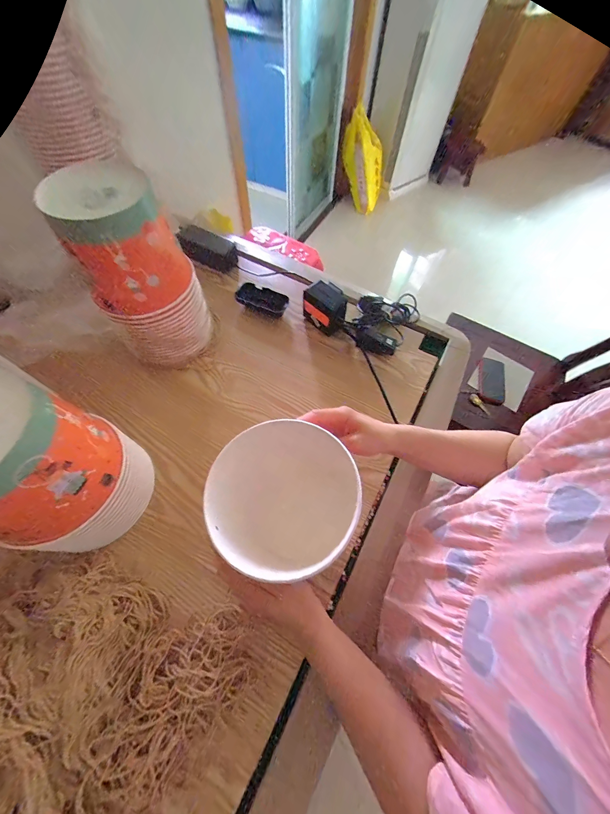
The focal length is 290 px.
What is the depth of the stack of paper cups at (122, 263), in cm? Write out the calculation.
Endpoints: (73, 164), (192, 359)
True size ≈ 36.1 cm
Size in the image = √((192 - 73)² + (359 - 164)²) = 228 px
Distance = focal length · true size / size in the image = 290 · 36.1 / 228 = 45.9 cm
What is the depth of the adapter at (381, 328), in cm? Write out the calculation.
Endpoints: (345, 322), (416, 322)
True size ≈ 14.4 cm
Size in the image = 416 - 345 = 71 px
Distance = focal length · true size / size in the image = 290 · 14.4 / 71 = 58.8 cm
